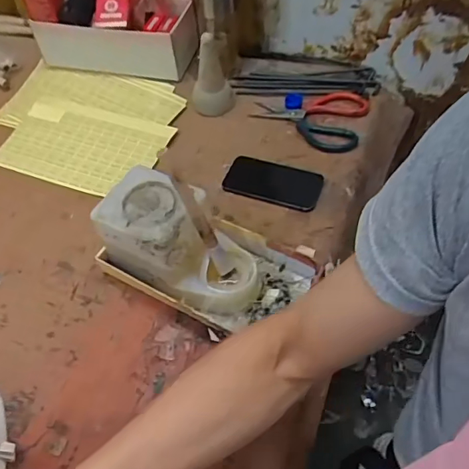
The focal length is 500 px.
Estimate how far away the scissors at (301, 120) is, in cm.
84.6
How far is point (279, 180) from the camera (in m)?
0.767
